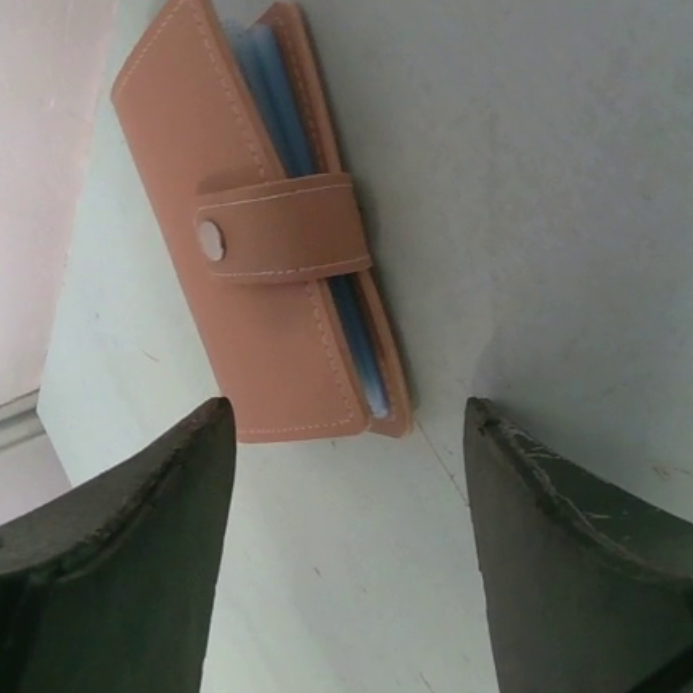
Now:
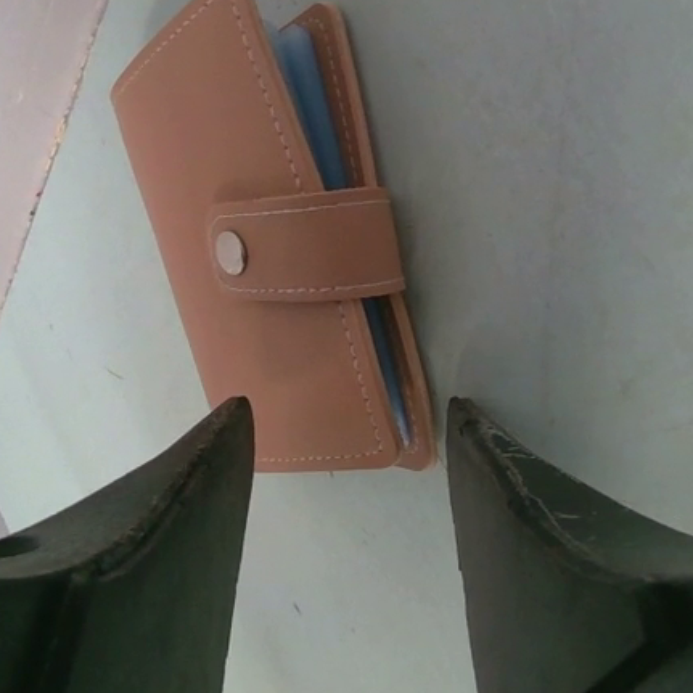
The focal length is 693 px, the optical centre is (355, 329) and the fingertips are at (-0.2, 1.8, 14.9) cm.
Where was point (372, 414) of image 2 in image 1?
[341, 385]
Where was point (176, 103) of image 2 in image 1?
[161, 105]
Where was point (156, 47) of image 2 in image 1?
[139, 54]
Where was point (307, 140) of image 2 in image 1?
[270, 133]
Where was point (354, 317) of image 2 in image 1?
[319, 296]
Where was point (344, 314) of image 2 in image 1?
[311, 293]
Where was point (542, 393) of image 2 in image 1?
[498, 360]
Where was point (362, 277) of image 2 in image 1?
[324, 258]
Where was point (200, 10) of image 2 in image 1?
[168, 18]
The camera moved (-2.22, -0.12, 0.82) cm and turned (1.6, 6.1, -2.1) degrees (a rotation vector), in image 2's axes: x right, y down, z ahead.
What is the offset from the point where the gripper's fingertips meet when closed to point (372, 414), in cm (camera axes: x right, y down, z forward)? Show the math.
Same point in image 1: (341, 385)
Lens distortion: small
Corrected for the turn = (341, 385) rotated by (-1.6, -6.1, 2.1) degrees = (264, 403)
Parallax in x = 264 - 372 = -108 px
Pixels from centre = 264 - 355 = -91 px
Depth = (focal length * move right - pixels from centre * move ahead) / parallax = (693 * (-2.22) - (-91) * 0.82) / (-108) = (-1538.46 - (-74.62)) / (-108) = -1463.84 / (-108) = 13.6 cm
Right of the camera = (x - centre x) * depth / focal length = (372 - 355) * 13.6 / 693 = 0.3 cm
Down from the camera = (y - centre y) * depth / focal length = (414 - 329) * 13.6 / 693 = 1.7 cm
Offset = (right, down, depth) - fingertips = (0.3, 1.7, 13.6) - (-0.2, 1.8, 14.9) = (0.5, -0.1, -1.3) cm
Would closing now pinch that exact spot? maybe
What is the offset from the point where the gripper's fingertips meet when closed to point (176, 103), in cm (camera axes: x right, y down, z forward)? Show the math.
Same point in image 1: (161, 105)
Lens distortion: small
Corrected for the turn = (161, 105) rotated by (-1.6, -6.1, 2.1) degrees = (89, 110)
Parallax in x = 89 - 176 = -87 px
Pixels from centre = 89 - 355 = -266 px
Depth = (focal length * move right - pixels from centre * move ahead) / parallax = (693 * (-2.22) - (-266) * 0.82) / (-87) = (-1538.46 - (-218.12)) / (-87) = -1320.34 / (-87) = 15.2 cm
Right of the camera = (x - centre x) * depth / focal length = (176 - 355) * 15.2 / 693 = -3.9 cm
Down from the camera = (y - centre y) * depth / focal length = (103 - 329) * 15.2 / 693 = -5.0 cm
Offset = (right, down, depth) - fingertips = (-3.9, -5.0, 15.2) - (-0.2, 1.8, 14.9) = (-3.7, -6.8, 0.3) cm
Would closing now pinch that exact spot? no
